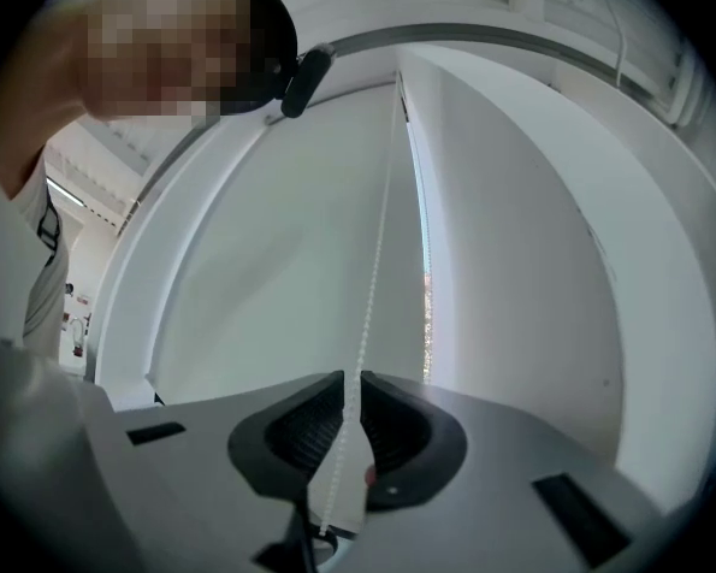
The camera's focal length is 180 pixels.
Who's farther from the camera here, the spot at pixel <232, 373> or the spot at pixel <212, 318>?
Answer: The spot at pixel <212, 318>.
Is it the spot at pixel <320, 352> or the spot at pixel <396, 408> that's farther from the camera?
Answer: The spot at pixel <320, 352>.
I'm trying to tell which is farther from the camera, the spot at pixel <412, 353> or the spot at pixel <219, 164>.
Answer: The spot at pixel <219, 164>.
